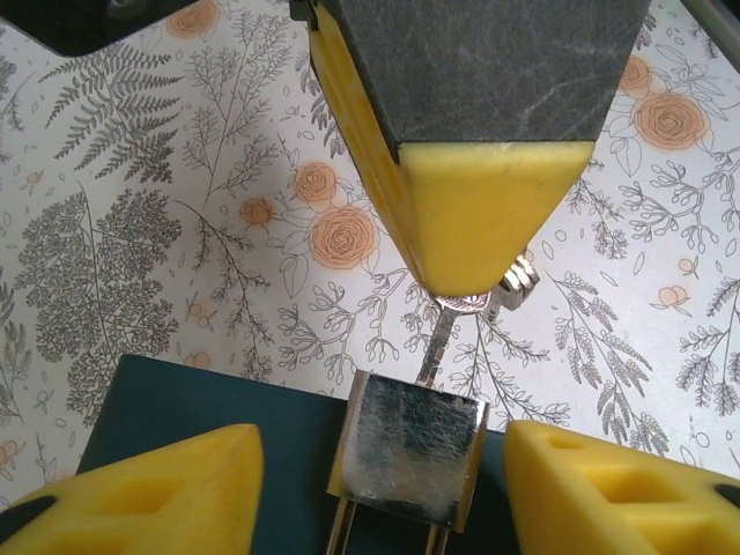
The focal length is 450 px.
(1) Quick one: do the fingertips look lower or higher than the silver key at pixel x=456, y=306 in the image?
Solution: lower
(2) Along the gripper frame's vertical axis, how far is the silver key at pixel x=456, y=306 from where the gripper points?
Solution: up 0.021 m
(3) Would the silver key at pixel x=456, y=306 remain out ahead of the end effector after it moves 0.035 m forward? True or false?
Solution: false
